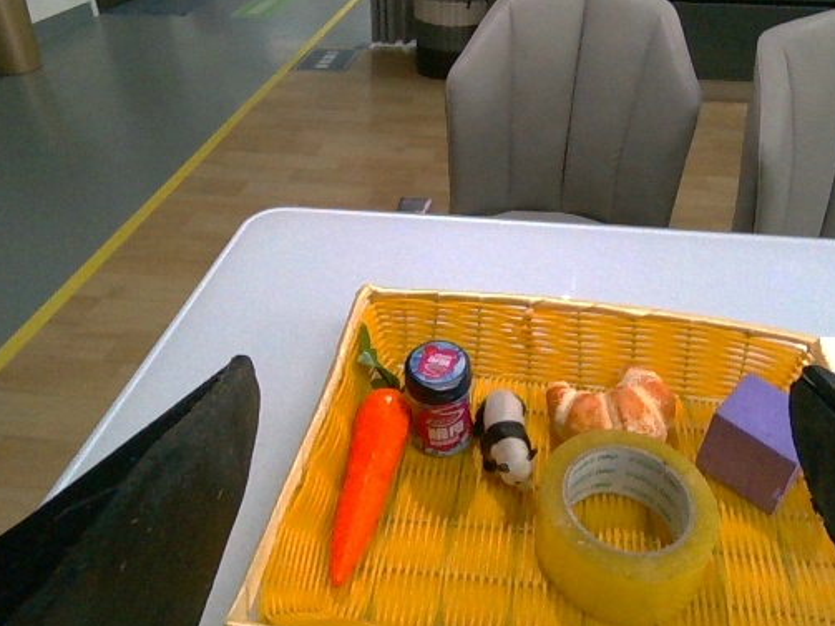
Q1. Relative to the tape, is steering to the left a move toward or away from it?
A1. Away from

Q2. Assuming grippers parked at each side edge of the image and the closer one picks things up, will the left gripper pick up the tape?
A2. No

